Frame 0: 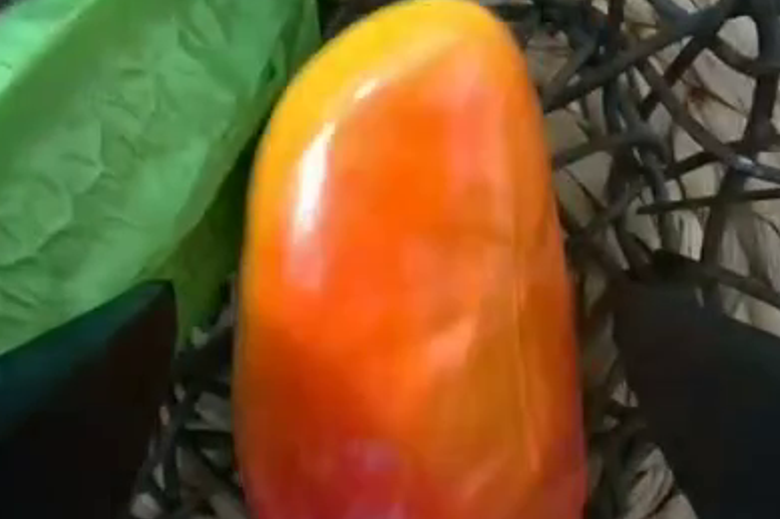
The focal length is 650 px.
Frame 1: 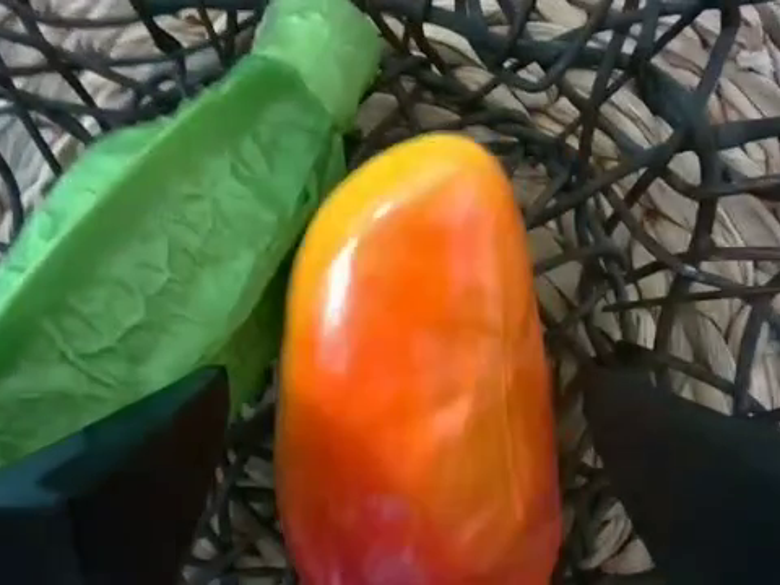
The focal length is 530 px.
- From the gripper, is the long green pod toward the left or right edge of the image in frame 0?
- left
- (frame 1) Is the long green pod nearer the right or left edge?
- left
